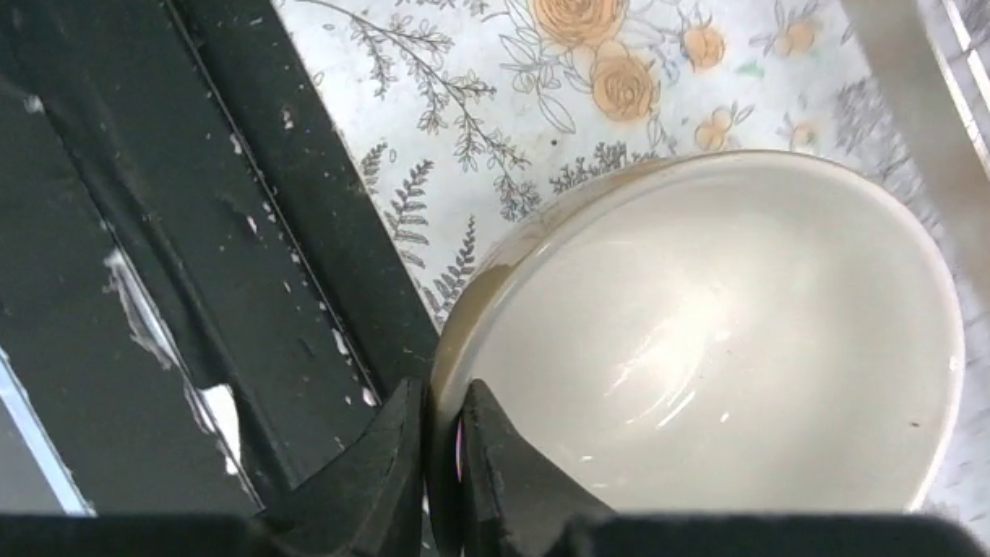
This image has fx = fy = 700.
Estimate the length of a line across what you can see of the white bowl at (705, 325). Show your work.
True size ≈ 10.7 cm
Edges: (445, 331), (961, 331)
Size in pixels = 961 − 445 = 516 px
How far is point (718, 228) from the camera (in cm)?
16.1
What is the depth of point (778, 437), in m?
0.17
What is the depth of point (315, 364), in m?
0.28
